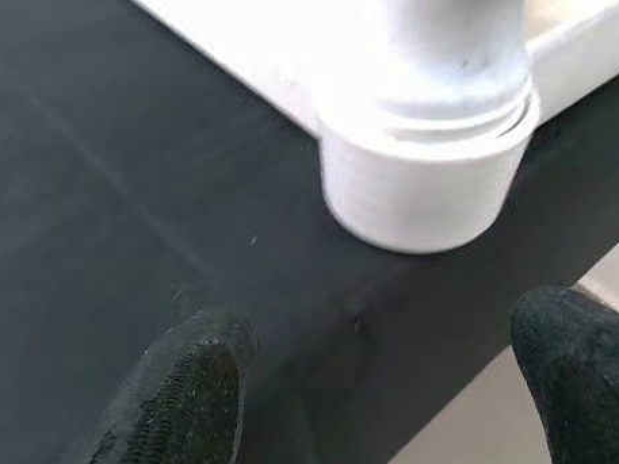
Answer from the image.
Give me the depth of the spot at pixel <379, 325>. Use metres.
Around 0.176 meters.
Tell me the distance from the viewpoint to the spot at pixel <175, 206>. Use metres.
That's 0.193 meters.
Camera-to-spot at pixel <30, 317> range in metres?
Around 0.162 meters.
